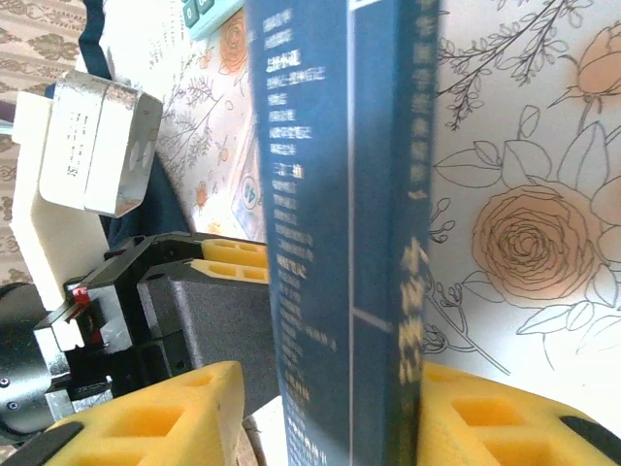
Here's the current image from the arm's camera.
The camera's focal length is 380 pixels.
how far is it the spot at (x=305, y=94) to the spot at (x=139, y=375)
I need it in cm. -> Looks like 10.8 centimeters.
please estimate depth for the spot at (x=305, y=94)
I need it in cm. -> 6.6 centimeters, roughly.
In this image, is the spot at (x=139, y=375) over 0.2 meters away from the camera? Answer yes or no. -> No.
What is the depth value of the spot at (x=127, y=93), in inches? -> Maybe 4.7 inches.
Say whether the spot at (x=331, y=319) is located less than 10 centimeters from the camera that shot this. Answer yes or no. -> Yes.
